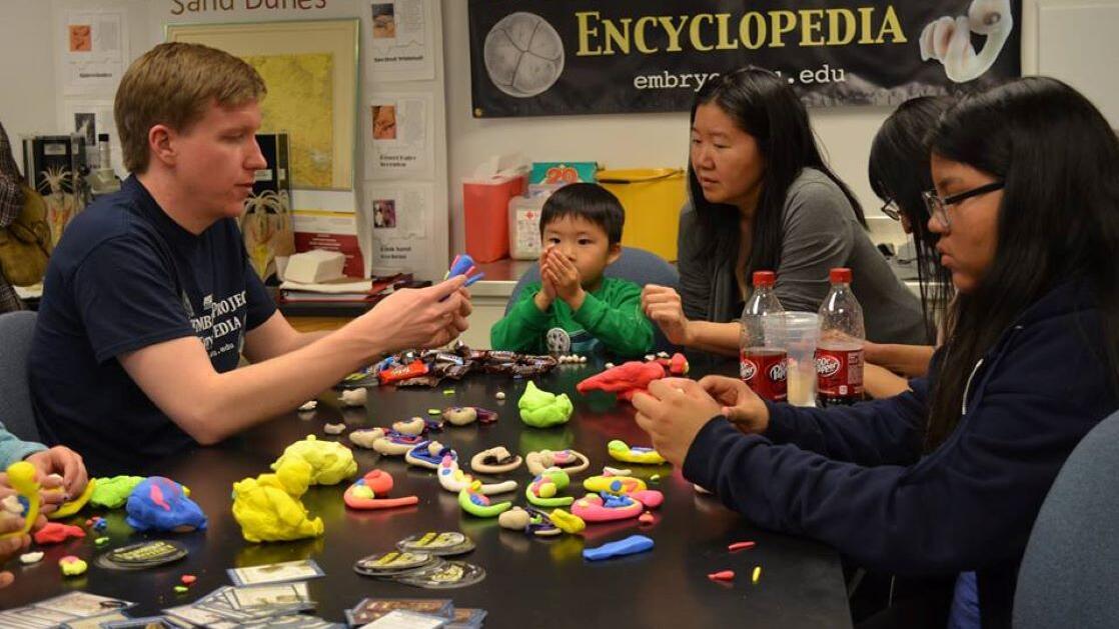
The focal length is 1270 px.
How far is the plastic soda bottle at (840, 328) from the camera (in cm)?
228.5
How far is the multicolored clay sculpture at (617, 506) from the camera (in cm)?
169.1
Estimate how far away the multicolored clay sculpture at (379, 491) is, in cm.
177.6
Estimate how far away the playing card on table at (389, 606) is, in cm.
135.5
